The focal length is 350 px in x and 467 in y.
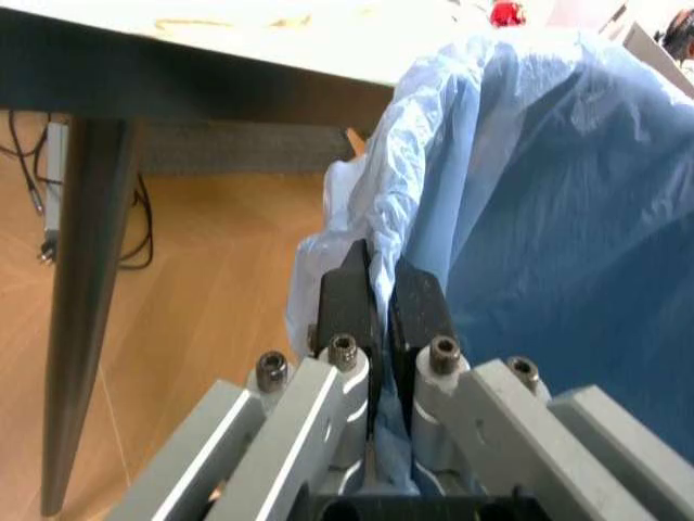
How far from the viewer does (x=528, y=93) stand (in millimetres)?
152

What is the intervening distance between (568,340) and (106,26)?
0.269 metres

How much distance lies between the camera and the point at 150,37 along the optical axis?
146 mm

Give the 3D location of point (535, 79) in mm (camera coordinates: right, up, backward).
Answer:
(81, 58, -150)

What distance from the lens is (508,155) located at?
16.8cm

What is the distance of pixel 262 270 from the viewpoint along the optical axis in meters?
1.096

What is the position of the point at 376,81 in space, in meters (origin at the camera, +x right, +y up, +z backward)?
(0.021, 0.091, -0.238)

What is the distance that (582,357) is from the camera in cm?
21.6

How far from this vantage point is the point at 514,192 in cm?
18.8

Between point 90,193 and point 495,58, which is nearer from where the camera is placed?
point 495,58

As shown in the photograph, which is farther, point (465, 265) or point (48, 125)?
point (48, 125)

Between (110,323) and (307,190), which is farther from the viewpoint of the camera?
(307,190)

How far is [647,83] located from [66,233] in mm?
388

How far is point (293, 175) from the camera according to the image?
1.364 meters

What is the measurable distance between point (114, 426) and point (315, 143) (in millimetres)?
937

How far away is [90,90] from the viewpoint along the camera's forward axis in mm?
153

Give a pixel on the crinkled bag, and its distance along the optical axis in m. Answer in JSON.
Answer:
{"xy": [510, 206], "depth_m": 0.193}

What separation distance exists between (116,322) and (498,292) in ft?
2.818
